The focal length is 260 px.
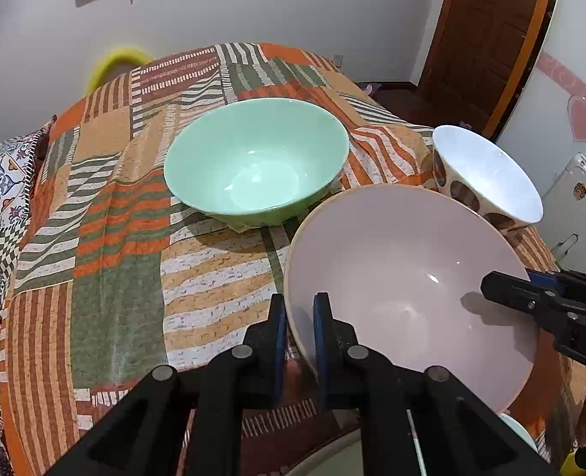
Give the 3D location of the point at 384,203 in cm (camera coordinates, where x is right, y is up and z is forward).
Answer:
(6.1, 2.3, 16.6)

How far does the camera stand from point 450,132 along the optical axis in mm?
229

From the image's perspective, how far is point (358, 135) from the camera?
0.879ft

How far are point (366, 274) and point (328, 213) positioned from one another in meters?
0.049

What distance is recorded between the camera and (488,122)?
890 mm

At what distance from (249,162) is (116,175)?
0.558ft

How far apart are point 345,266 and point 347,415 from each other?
9.0 cm

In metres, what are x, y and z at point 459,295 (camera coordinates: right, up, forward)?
(0.115, -0.041, 0.153)

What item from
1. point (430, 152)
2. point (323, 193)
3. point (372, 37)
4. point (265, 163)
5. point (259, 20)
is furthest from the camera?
point (372, 37)

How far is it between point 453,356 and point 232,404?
143 mm

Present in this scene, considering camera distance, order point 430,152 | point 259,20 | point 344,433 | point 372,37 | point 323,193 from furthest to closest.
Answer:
point 372,37 → point 259,20 → point 430,152 → point 323,193 → point 344,433

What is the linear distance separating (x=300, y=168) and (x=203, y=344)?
0.529 ft

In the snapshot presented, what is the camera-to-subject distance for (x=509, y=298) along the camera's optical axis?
0.113 m

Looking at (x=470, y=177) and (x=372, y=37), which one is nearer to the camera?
(x=470, y=177)

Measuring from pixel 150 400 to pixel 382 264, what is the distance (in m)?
0.154

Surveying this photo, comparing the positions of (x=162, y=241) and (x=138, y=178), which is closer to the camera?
(x=162, y=241)

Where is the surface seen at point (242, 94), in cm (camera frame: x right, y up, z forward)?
(-8.3, 22.9, 37.1)

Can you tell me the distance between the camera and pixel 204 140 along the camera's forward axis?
21.1 cm

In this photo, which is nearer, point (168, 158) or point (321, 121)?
point (168, 158)

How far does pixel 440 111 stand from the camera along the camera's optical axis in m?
1.653

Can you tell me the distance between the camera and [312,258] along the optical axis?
0.140m

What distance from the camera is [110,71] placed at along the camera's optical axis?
0.788 m

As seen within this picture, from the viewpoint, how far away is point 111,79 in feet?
2.699
